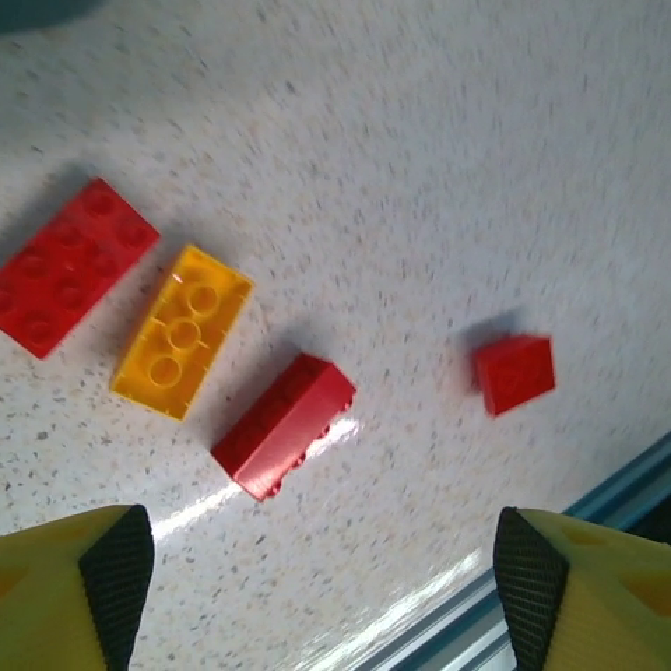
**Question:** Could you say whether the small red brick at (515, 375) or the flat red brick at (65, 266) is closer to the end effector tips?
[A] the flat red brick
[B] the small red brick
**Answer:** [A]

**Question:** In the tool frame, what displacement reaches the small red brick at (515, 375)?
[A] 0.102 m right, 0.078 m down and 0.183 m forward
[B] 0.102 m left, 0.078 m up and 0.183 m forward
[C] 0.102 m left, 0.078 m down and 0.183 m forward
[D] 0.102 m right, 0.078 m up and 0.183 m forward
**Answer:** [A]

